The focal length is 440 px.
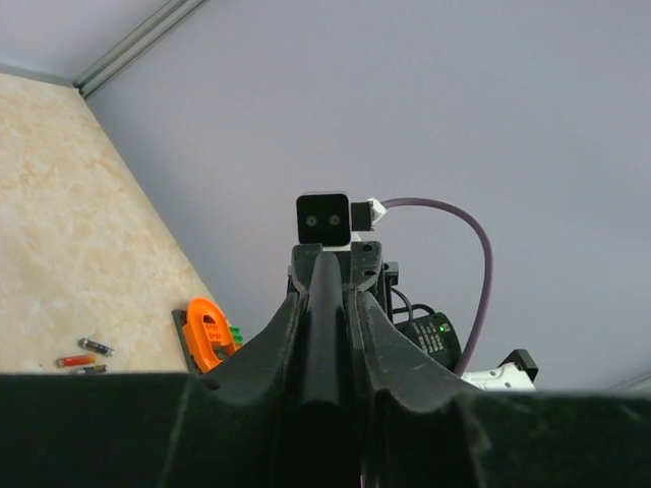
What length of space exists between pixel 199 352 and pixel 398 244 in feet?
1.293

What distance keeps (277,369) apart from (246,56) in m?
0.814

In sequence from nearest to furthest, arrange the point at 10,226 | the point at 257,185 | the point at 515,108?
the point at 10,226
the point at 515,108
the point at 257,185

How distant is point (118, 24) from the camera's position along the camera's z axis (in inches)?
29.77

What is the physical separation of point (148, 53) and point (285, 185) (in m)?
0.359

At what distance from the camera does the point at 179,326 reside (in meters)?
0.692

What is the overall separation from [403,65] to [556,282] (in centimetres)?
47.4

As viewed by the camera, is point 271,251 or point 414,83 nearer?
point 414,83

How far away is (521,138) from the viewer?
749 millimetres

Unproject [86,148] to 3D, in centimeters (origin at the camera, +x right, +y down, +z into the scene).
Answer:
(-39.7, -15.8, 73.1)

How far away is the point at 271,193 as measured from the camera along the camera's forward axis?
0.839 meters

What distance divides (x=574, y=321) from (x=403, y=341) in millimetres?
829

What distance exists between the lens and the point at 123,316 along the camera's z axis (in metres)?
0.602

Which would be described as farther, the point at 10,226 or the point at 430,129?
the point at 430,129

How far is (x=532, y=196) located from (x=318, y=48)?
45.9 centimetres

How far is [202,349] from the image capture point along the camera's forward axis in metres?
0.671

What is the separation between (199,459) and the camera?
0.128ft

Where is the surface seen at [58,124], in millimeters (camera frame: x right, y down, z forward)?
(-424, -190, 698)

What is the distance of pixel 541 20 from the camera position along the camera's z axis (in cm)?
70.9

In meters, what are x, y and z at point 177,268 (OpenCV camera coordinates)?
(-0.261, 0.044, 0.778)

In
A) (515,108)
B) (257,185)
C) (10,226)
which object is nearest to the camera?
(10,226)

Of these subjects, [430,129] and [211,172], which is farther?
[211,172]

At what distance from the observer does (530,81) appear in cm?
72.9
